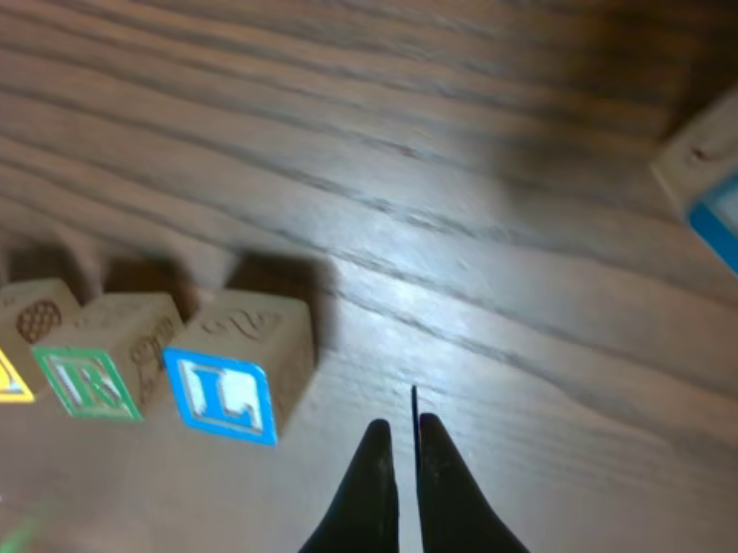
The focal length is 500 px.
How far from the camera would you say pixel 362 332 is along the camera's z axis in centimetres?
15.0

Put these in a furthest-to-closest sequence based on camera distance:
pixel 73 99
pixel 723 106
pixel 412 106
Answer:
pixel 73 99
pixel 412 106
pixel 723 106

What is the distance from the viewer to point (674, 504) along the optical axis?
0.148 m

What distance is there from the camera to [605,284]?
12.0 centimetres

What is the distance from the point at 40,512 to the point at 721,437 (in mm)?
329

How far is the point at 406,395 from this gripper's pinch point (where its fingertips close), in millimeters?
63

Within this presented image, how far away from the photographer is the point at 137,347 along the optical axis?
150 millimetres

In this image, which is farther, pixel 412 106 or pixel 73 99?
pixel 73 99

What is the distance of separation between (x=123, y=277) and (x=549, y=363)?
5.41 inches

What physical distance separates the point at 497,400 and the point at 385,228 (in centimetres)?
6.3

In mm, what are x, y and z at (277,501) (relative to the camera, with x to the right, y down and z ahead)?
(-38, 94, 209)

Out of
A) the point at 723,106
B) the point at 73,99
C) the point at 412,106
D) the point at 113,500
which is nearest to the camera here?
the point at 723,106

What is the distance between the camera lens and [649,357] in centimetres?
12.6

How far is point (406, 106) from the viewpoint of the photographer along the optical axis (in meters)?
0.113

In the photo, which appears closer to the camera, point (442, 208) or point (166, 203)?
point (442, 208)

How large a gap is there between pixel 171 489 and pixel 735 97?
24.8 cm

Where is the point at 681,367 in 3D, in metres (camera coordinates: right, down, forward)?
(0.081, 0.024, 0.124)

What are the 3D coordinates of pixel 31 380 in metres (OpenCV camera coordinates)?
(-0.109, 0.033, 0.164)

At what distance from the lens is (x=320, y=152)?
12.5 cm

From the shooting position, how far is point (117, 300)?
0.552 feet

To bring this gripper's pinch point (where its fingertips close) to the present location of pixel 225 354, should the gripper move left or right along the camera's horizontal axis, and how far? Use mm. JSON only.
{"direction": "left", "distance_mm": 41}

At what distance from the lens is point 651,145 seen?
0.101 metres

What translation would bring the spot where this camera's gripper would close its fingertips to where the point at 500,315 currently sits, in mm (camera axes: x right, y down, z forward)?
(32, -24, 38)

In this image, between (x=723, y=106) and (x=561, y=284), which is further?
(x=561, y=284)

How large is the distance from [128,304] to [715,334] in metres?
0.168

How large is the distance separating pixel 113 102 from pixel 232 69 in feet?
0.128

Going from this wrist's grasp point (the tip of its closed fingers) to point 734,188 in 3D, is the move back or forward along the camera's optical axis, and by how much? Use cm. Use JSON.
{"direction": "back", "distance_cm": 2.0}
